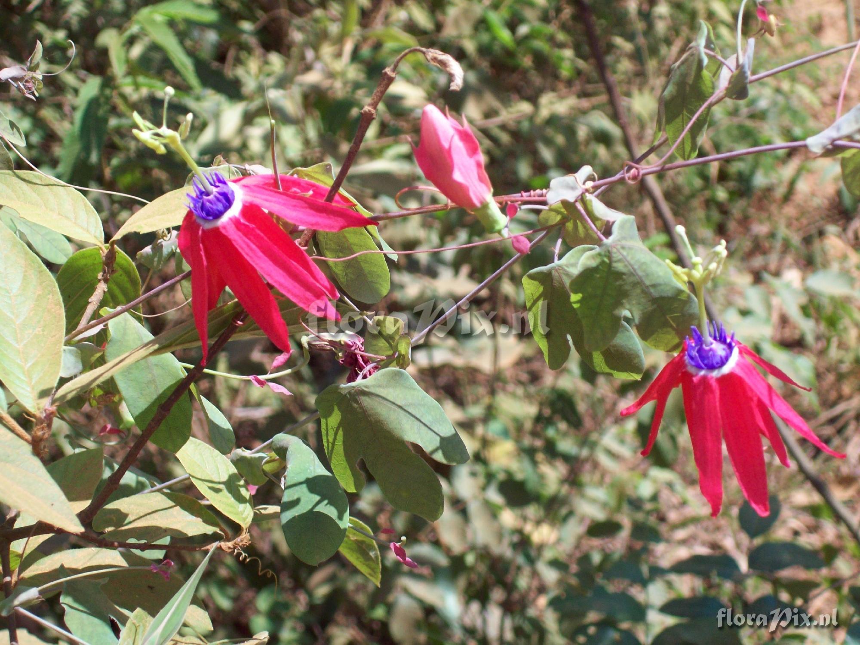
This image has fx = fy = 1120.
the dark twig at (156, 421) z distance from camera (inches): 11.1
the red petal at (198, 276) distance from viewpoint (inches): 10.2
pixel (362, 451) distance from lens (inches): 11.4
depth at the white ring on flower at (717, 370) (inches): 10.4
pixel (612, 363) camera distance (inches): 11.5
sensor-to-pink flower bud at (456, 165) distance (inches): 10.0
